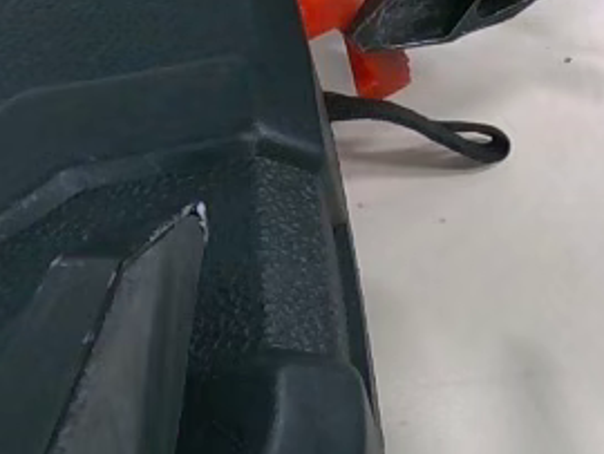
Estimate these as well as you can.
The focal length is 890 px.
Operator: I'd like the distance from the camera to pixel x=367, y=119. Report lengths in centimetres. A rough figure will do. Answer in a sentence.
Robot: Pixel x=367, y=119 is at a depth of 19 cm.
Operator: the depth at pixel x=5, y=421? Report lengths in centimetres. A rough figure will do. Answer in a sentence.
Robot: Pixel x=5, y=421 appears at a camera distance of 7 cm.
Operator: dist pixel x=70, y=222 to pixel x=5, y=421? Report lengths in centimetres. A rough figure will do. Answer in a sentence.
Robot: The distance of pixel x=70, y=222 from pixel x=5, y=421 is about 5 cm.
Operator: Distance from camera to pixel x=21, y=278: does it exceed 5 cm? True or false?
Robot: true
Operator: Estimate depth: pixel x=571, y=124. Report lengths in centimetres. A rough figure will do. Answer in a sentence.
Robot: Relative to the camera, pixel x=571, y=124 sits at a depth of 19 cm.
